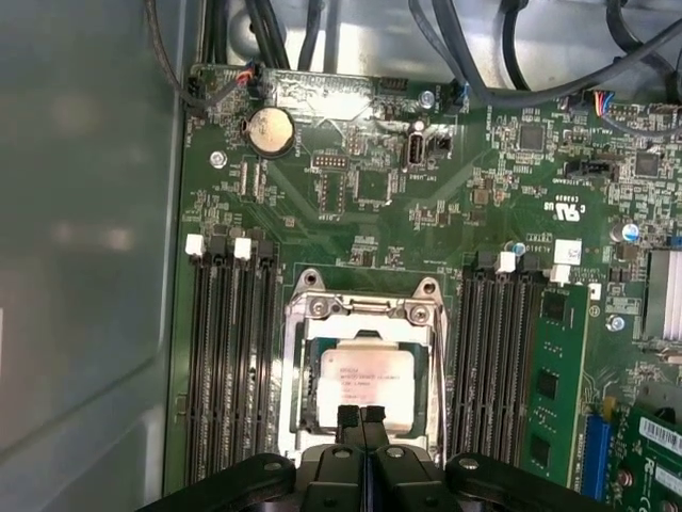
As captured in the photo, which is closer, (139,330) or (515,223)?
(139,330)

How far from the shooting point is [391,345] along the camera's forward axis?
0.193 m

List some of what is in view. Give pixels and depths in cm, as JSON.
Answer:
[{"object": "lowered metal cover", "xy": [361, 307], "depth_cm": 19.4}, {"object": "chip", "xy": [368, 376], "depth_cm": 19.1}]

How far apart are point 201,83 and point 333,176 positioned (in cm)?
7.2

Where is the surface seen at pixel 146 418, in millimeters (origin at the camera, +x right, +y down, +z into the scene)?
(-82, 68, 180)

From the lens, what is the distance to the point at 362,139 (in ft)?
0.647

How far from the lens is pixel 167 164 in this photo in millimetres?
184

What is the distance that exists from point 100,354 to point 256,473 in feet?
0.238

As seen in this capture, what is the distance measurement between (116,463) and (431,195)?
0.562 ft

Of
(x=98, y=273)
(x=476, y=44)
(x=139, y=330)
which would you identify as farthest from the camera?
(x=476, y=44)

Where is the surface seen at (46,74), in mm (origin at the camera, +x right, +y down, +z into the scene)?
(-72, -46, 103)

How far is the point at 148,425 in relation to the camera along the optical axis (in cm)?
18.4

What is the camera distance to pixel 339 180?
0.647ft

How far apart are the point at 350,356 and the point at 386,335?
1.9cm

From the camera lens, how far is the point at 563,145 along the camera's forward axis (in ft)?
0.658

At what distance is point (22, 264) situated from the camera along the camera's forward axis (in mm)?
100

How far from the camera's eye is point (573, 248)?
0.202m

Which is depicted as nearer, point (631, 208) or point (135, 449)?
point (135, 449)
